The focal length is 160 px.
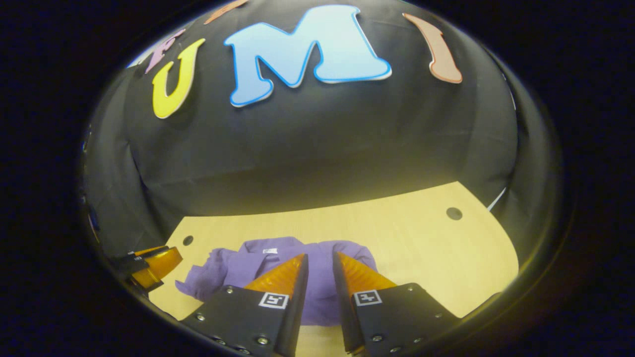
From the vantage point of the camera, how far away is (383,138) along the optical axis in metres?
0.338

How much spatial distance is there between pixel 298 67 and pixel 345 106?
0.453 feet

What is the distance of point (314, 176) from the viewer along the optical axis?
0.402m

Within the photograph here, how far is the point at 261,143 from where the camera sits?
0.349 m

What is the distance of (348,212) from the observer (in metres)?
0.426

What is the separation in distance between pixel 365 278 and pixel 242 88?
0.420m

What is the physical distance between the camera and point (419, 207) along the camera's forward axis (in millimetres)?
382

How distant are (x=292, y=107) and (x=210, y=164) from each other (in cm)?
29.7

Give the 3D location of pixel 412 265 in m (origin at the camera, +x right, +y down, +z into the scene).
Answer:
(0.193, 0.191, 0.240)

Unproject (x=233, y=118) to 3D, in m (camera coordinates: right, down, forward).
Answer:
(-0.202, -0.174, 0.311)

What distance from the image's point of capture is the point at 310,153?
36.5 centimetres

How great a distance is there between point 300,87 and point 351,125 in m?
0.145

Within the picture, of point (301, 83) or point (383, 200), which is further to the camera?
point (383, 200)

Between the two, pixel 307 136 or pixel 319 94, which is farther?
pixel 307 136

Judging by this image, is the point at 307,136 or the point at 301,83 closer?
the point at 301,83

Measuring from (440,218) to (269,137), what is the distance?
497 mm

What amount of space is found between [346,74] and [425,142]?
0.278 meters

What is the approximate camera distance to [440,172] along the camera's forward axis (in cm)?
40.1

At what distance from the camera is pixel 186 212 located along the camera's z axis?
1.518ft

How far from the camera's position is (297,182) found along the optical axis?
41.4cm

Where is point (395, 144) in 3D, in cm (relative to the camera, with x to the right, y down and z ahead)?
(19.0, -10.7, 34.6)
